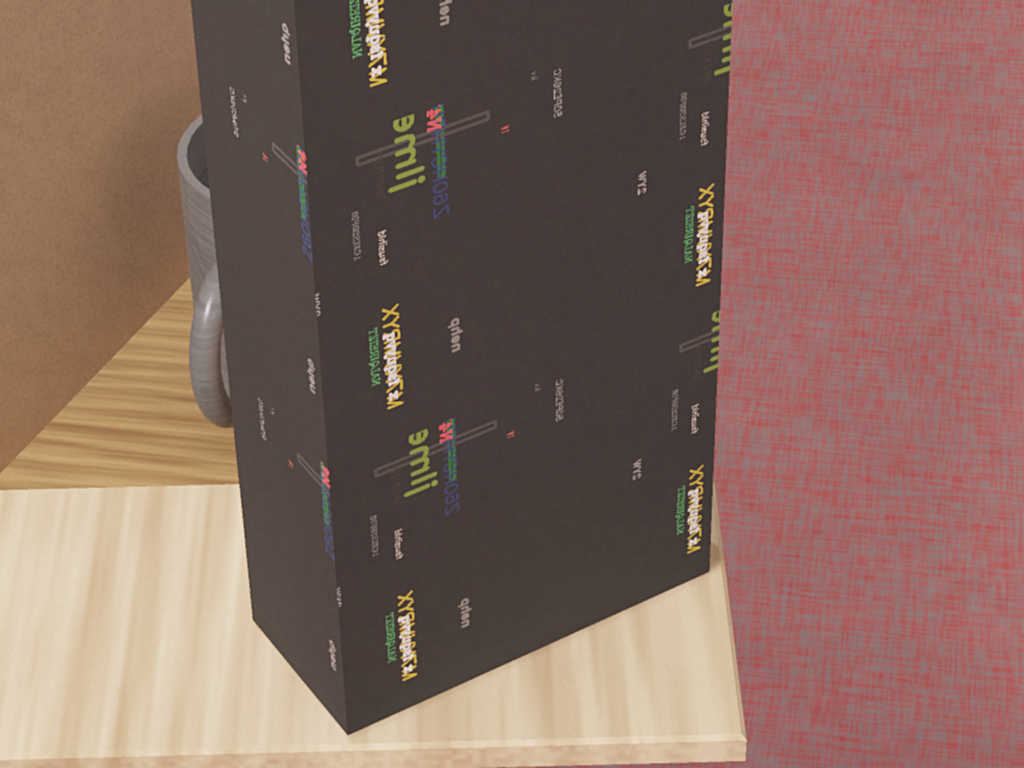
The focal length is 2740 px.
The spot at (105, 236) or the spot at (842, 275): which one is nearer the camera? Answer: The spot at (105, 236)
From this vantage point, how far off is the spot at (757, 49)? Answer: 248.7 cm
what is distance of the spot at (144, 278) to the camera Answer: 94.9 cm
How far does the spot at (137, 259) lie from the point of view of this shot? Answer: 94.1 cm
